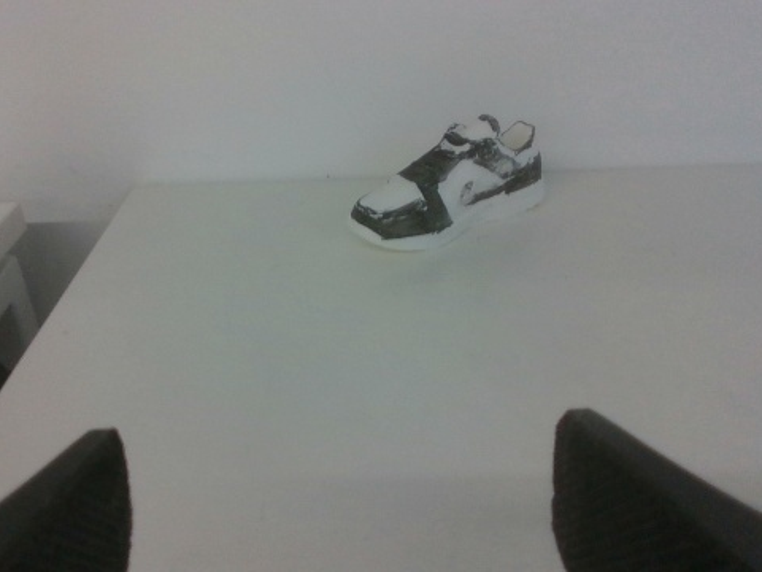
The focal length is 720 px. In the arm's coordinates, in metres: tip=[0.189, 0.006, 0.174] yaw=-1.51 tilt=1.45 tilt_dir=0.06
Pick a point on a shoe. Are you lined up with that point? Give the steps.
Shoe: pixel (470, 183)
Going straight down, the gripper lands: below the image
Offset right in the image: about 0.100 m
Offset up in the image: about 0.403 m
Image right, in the arm's axes = (cos(yaw), sin(yaw)) = (cos(-1.51), sin(-1.51)) = (0.061, -0.998)
Image up, in the arm's axes = (-sin(yaw), cos(yaw)) = (0.998, 0.061)
Move = offset right * image right + offset up * image up = 0.100 * (0.061, -0.998) + 0.403 * (0.998, 0.061) = (0.408, -0.075) m
New position = tip + move = (0.189, 0.006) + (0.408, -0.075) = (0.597, -0.069) m
Distance to move = sqrt(0.408^2 + (-0.075)^2) = 0.415 m
Lined up (within 0.02 m)? 0.415 >= 0.02, so no
